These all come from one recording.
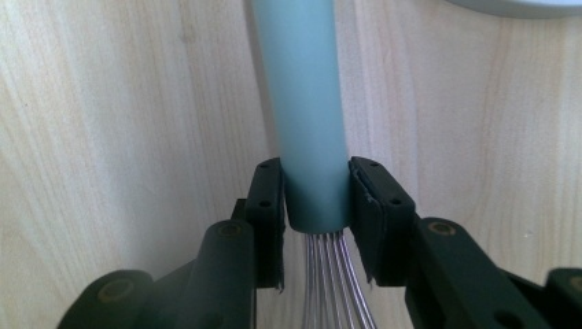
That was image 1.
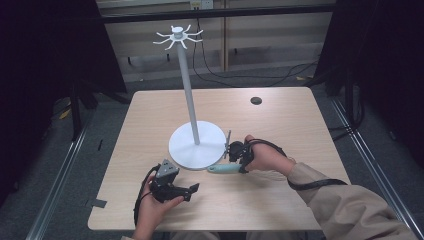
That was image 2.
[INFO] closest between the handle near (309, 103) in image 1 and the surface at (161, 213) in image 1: the handle near (309, 103) in image 1
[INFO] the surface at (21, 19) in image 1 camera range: 9.7 cm
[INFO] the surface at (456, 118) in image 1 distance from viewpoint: 11.4 cm
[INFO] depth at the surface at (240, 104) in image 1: 10.8 cm
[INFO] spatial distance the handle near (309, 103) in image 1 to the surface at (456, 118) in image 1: 6.8 cm
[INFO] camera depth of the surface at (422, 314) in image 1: 6.6 cm
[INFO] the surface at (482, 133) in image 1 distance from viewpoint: 11.6 cm
